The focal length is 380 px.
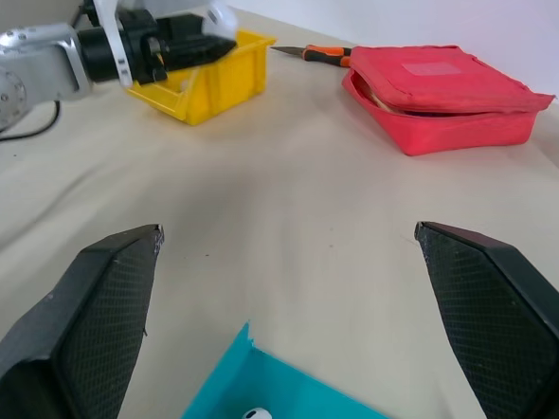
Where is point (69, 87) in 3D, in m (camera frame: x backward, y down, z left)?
(-0.310, -0.103, 0.178)

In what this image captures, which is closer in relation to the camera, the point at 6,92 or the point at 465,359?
the point at 465,359

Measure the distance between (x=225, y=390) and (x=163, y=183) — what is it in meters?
0.229

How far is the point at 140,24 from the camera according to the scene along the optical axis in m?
0.310

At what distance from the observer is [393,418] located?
22.5 centimetres

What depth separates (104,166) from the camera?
405 millimetres

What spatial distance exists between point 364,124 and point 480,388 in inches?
17.79

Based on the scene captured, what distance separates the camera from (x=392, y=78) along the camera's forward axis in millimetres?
479

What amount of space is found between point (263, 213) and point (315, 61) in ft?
1.327

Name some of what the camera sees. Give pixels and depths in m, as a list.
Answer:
- bin [203, 75]: 0.443 m

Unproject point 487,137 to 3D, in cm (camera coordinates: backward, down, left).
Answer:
(-45.1, -8.6, -25.0)

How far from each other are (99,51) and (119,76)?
24 millimetres

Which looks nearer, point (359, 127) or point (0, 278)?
point (0, 278)

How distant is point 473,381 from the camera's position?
77mm

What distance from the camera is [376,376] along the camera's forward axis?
24.4 centimetres

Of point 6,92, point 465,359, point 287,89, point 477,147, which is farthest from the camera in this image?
point 287,89

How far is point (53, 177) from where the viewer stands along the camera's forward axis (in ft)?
1.272

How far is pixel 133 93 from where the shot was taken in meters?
0.492
